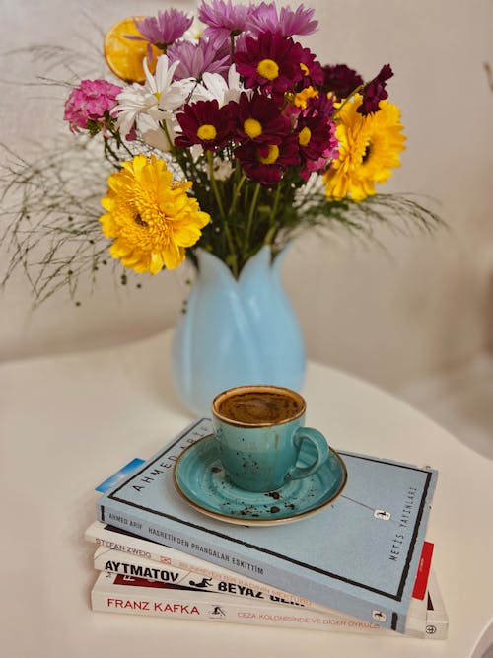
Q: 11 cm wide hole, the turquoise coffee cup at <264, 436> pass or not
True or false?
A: true
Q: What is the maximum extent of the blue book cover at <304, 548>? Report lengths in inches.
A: 7.7 in
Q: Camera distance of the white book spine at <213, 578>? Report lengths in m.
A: 0.561 m
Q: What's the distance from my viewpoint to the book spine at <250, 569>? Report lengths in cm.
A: 55.4 cm
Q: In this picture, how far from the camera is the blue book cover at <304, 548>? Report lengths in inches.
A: 22.1 in
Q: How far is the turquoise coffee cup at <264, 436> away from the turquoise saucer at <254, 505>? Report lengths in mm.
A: 45 mm
